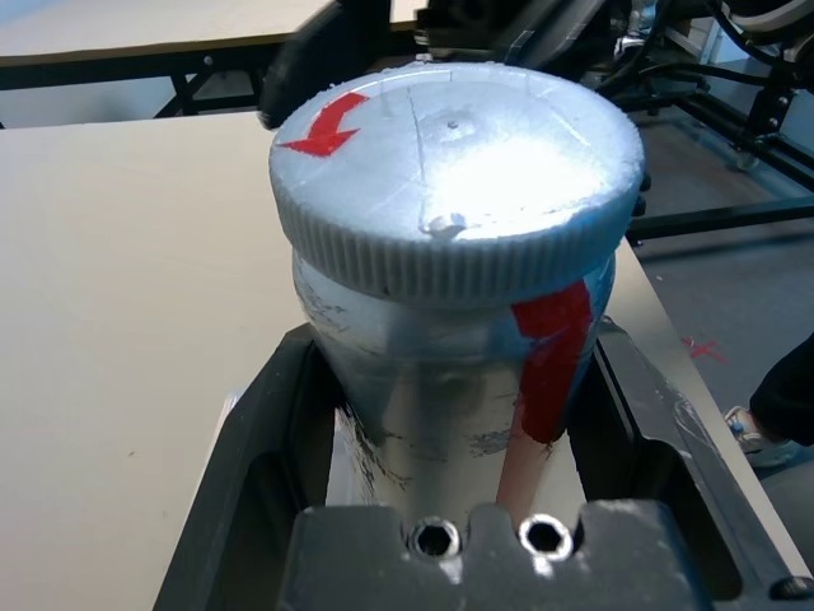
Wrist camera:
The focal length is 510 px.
- Set the gripper width for the cap at (464,185): how wide is it?
A: 3.7 centimetres
B: 5.5 centimetres
C: 8.1 centimetres
D: 12.0 centimetres
- B
- what depth is the cap at (464,185) at
A: 11.2 centimetres
B: 17.0 centimetres
C: 25.8 centimetres
D: 7.3 centimetres
- D
